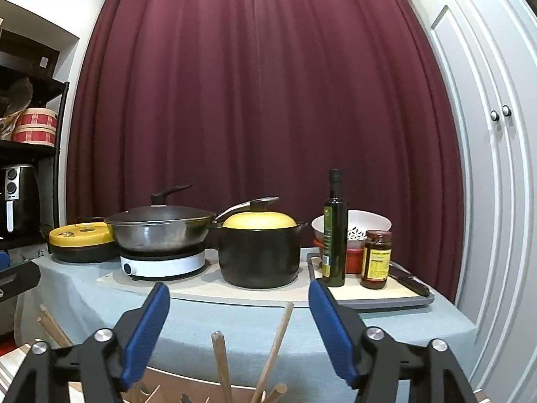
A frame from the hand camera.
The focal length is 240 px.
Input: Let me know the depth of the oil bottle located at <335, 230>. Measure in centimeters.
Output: Looks like 50.5 centimeters.
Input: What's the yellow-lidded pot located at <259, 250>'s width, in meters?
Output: 0.212 meters
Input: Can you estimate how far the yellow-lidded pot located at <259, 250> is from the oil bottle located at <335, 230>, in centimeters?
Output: Estimated: 17.8 centimeters.
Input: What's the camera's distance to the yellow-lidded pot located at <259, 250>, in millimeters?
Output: I'd estimate 551 millimeters.
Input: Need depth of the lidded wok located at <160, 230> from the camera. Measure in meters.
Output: 0.562 meters, roughly.
